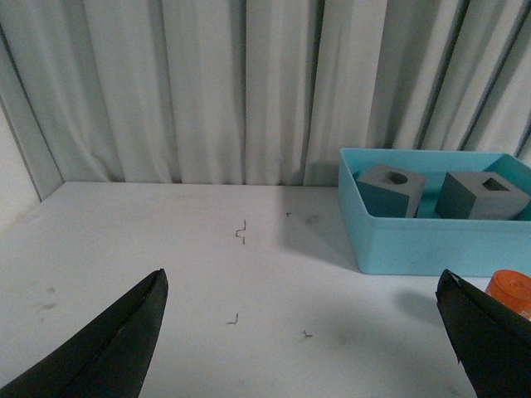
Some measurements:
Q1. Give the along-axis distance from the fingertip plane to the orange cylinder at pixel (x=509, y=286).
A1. Along the tool axis, the orange cylinder at pixel (x=509, y=286) sits beyond the tool tip by 182mm.

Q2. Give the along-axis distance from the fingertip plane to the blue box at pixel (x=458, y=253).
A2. Along the tool axis, the blue box at pixel (x=458, y=253) sits beyond the tool tip by 274mm.

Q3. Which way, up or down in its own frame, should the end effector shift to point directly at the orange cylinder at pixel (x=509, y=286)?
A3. To aim directly at the orange cylinder at pixel (x=509, y=286), the end effector must shift, in its own frame, down.

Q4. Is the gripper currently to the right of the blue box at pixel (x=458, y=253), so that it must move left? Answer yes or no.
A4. no

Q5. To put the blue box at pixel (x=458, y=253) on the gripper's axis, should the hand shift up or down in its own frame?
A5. For pointing at the blue box at pixel (x=458, y=253), the required vertical shift in the gripper's own frame is down.

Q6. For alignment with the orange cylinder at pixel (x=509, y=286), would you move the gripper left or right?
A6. To center on the orange cylinder at pixel (x=509, y=286), the arm must translate right.

